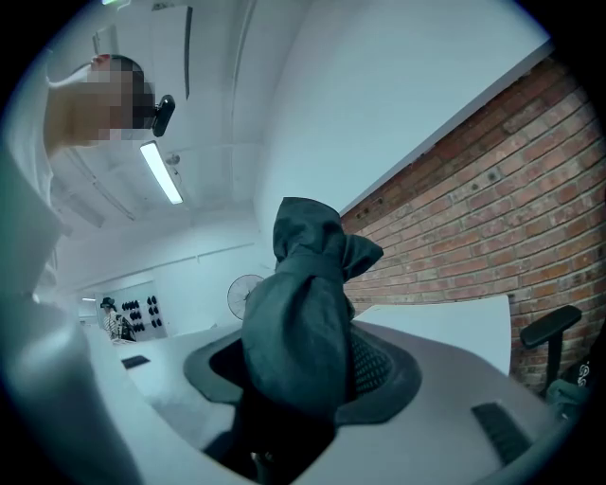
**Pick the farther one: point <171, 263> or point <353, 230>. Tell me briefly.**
Out of point <171, 263> and point <353, 230>, the one further from the camera is point <171, 263>.

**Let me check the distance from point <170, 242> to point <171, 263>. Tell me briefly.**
The estimated distance from point <171, 263> to point <170, 242> is 0.43 metres.

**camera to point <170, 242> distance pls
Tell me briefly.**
Point <170, 242> lies at roughly 2.26 metres from the camera.

